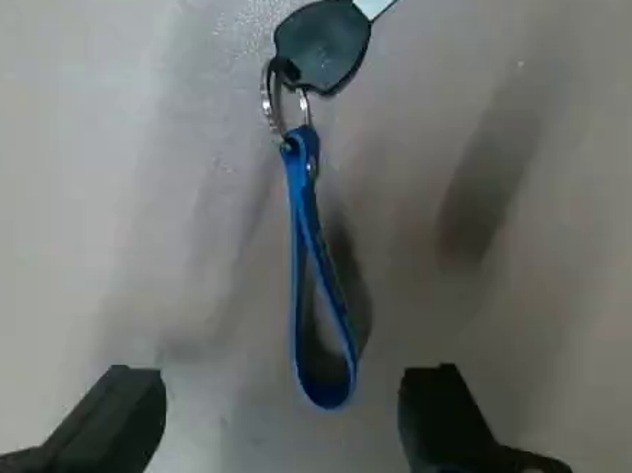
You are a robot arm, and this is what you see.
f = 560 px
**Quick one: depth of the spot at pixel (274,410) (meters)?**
0.210 meters

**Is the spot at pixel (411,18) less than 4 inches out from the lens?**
no

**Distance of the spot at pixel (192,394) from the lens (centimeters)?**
20.8 centimeters

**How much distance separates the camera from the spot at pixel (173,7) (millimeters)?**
176 millimeters

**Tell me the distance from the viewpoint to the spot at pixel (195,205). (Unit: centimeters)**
19.2 centimeters

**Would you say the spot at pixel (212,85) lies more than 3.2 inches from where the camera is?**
yes

